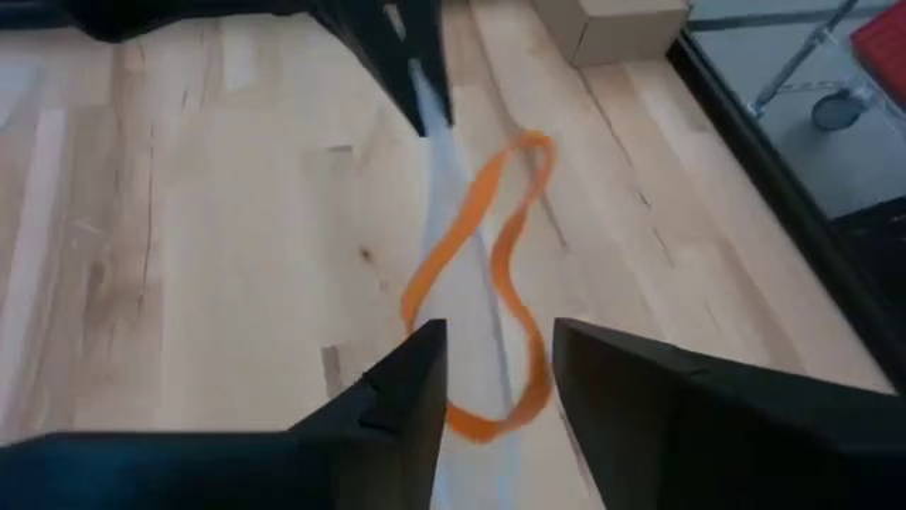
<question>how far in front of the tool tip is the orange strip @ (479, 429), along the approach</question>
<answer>11.7 cm</answer>
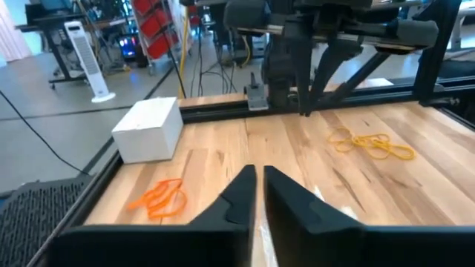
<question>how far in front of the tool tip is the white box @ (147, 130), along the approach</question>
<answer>34.3 cm</answer>
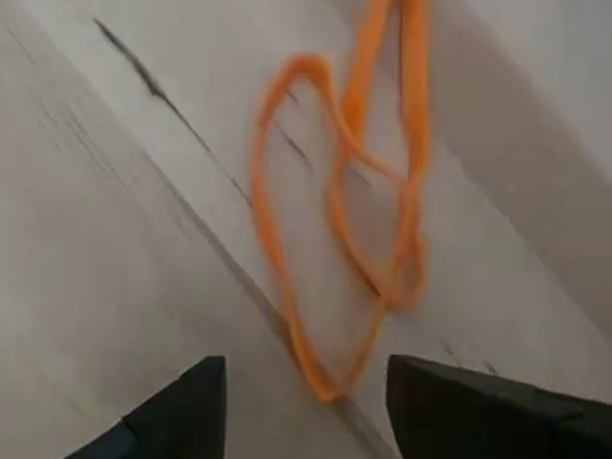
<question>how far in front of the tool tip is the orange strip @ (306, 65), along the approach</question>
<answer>3.9 cm</answer>
